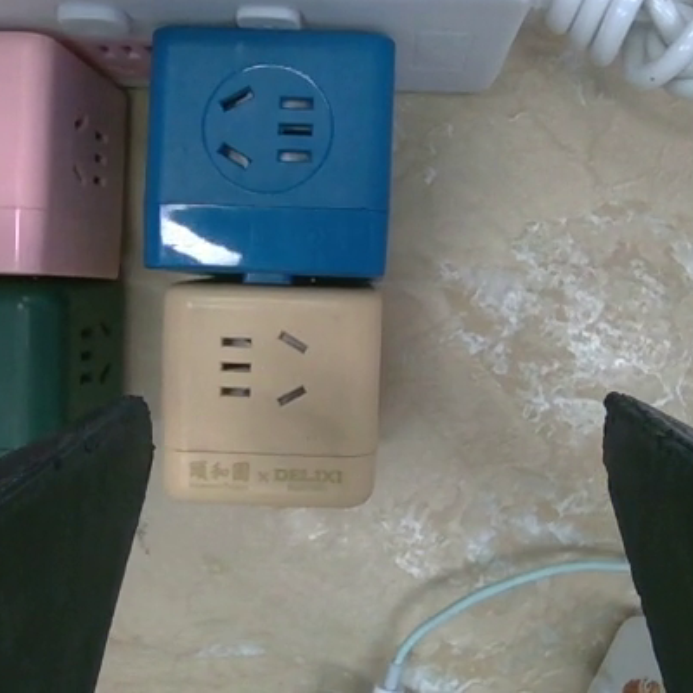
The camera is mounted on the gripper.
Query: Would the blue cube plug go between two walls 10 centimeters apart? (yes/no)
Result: yes
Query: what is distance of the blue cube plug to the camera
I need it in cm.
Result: 17.8 centimeters
